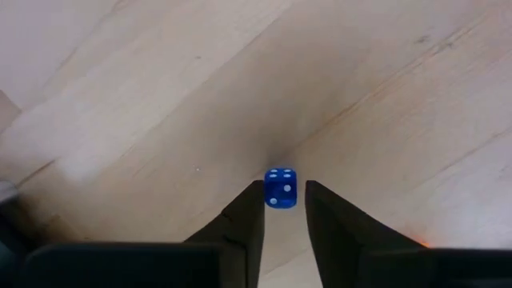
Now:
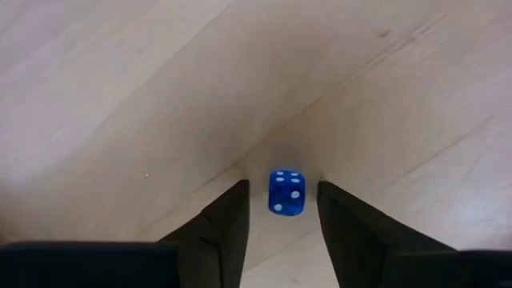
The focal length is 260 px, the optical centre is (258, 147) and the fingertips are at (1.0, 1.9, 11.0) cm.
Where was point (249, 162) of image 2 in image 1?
[290, 160]
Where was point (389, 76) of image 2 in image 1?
[425, 79]
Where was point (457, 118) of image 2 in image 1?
[491, 118]
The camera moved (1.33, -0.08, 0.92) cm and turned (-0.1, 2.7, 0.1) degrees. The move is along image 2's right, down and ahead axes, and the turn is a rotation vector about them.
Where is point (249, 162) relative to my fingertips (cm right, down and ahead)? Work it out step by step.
In image 1: (290, 160)
Lens distortion: small
Corrected for the turn = (290, 160) rotated by (0.1, -2.7, -0.1) degrees = (278, 159)
Parallax in x = 278 - 249 = 29 px
Pixels from centre = 278 - 258 = 20 px
Depth = (focal length * move right - pixels from centre * move ahead) / parallax = (260 * 1.33 - 20 * 0.92) / 29 = (345.8 - 18.4) / 29 = 327.4 / 29 = 11.3 cm
Right of the camera = (x - centre x) * depth / focal length = (249 - 258) * 11.3 / 260 = -0.4 cm
Down from the camera = (y - centre y) * depth / focal length = (162 - 147) * 11.3 / 260 = 0.7 cm
Offset = (right, down, depth) - fingertips = (-0.4, 0.7, 11.3) - (1.0, 1.9, 11.0) = (-1.4, -1.2, 0.3) cm
Between the fingers? maybe
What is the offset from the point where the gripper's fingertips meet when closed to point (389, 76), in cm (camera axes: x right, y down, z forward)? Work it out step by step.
In image 1: (425, 79)
Lens distortion: small
Corrected for the turn = (425, 79) rotated by (0.1, -2.7, -0.1) degrees = (408, 80)
Parallax in x = 408 - 389 = 19 px
Pixels from centre = 408 - 258 = 150 px
Depth = (focal length * move right - pixels from centre * move ahead) / parallax = (260 * 1.33 - 150 * 0.92) / 19 = (345.8 - 138) / 19 = 207.8 / 19 = 10.9 cm
Right of the camera = (x - centre x) * depth / focal length = (389 - 258) * 10.9 / 260 = 5.5 cm
Down from the camera = (y - centre y) * depth / focal length = (76 - 147) * 10.9 / 260 = -3.0 cm
Offset = (right, down, depth) - fingertips = (5.5, -3.0, 10.9) - (1.0, 1.9, 11.0) = (4.5, -4.9, -0.1) cm
Between the fingers? no
